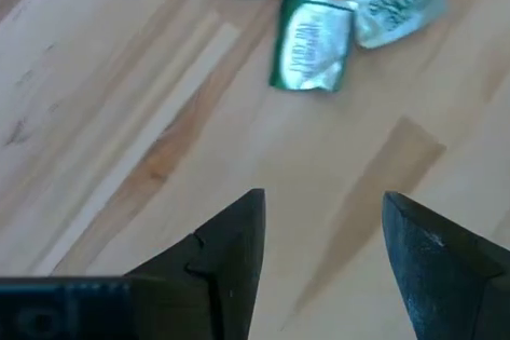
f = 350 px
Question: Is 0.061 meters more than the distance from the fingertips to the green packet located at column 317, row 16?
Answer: no

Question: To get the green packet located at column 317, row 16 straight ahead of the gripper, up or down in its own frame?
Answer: up

